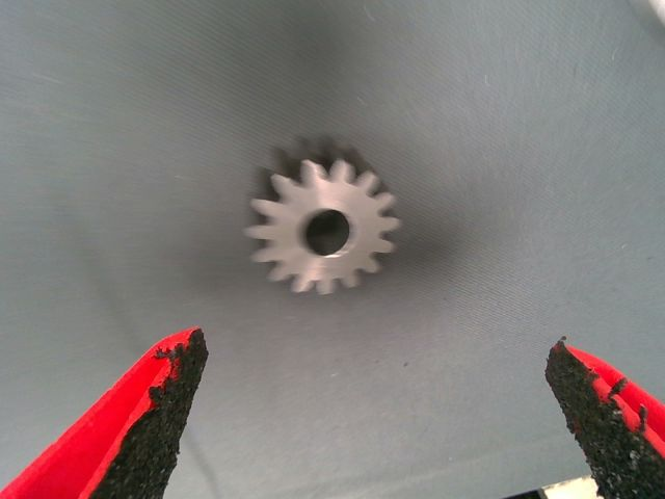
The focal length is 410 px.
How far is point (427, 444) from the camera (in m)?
0.216
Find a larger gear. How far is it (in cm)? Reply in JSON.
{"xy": [322, 192], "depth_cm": 10.2}
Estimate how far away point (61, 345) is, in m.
0.140
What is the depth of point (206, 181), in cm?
12.1
